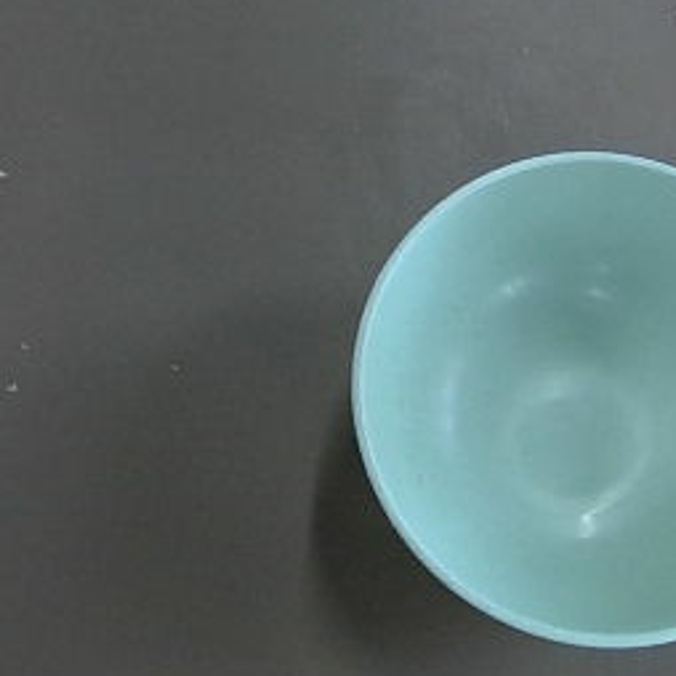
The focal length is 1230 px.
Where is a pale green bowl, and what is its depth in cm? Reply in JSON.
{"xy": [605, 387], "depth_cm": 37.2}
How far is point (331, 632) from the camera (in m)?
0.356
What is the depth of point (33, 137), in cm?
38.4
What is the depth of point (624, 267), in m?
0.364
